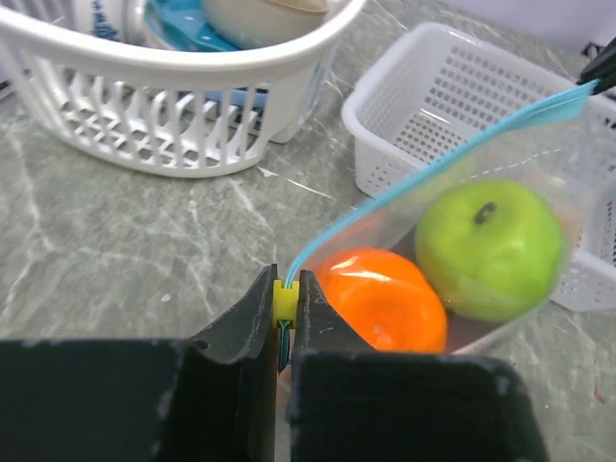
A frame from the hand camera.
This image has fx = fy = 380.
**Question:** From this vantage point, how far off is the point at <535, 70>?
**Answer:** 45.2 centimeters or so.

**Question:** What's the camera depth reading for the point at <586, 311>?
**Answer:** Estimated at 39.9 centimeters.

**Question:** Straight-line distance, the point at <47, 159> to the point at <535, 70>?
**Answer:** Around 56.3 centimeters.

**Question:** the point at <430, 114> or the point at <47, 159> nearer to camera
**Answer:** Pretty sure it's the point at <47, 159>.

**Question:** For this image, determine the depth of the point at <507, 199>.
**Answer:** Somewhere near 19.7 centimeters.

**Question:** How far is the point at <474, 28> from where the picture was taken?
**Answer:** 71.6 centimeters from the camera.

